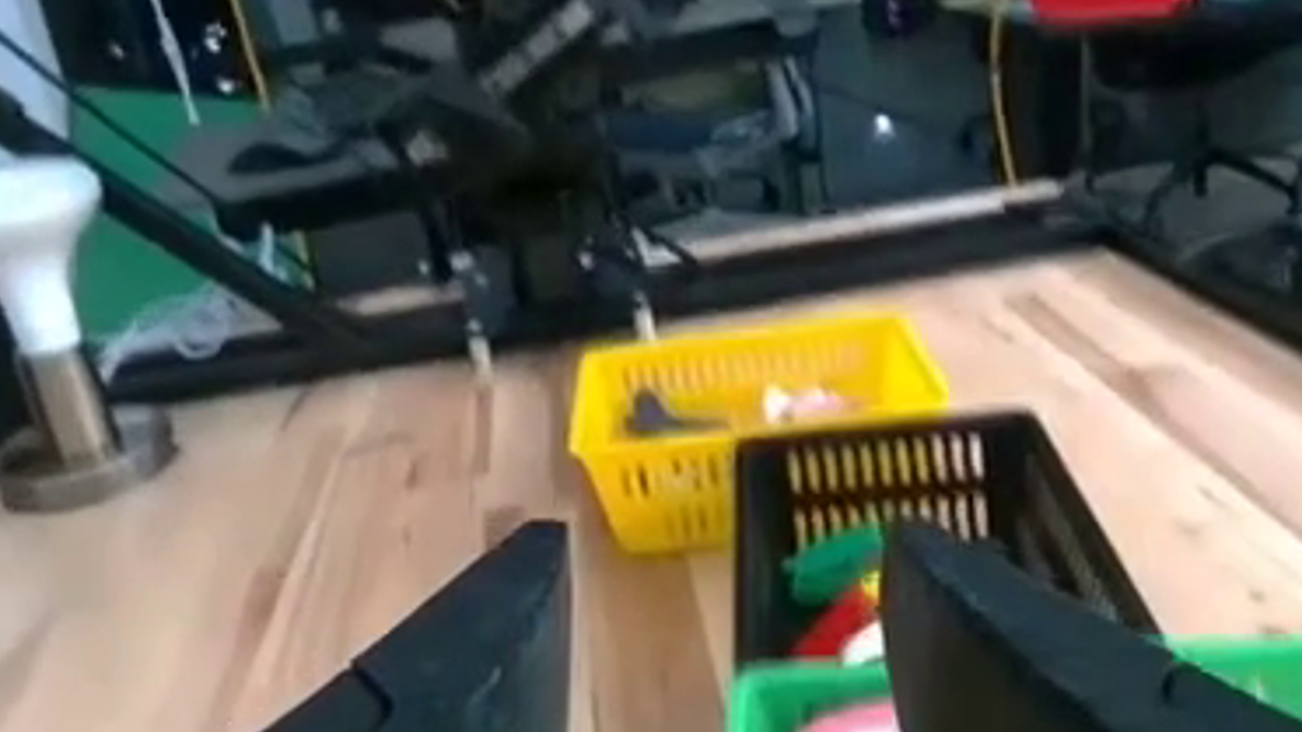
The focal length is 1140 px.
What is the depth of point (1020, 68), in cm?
306.2
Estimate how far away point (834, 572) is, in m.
0.41
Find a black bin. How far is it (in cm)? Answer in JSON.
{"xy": [967, 474], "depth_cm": 43.2}
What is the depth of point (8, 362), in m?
0.69
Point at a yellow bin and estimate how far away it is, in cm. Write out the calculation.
Location: (663, 478)
Endpoints: (580, 458), (947, 406)
Size in the image = √((947 - 580)² + (458 - 406)²) = 371 px
True size ≈ 14.5 cm
Distance = focal length · true size / size in the image = 1140 · 14.5 / 371 = 44.6 cm
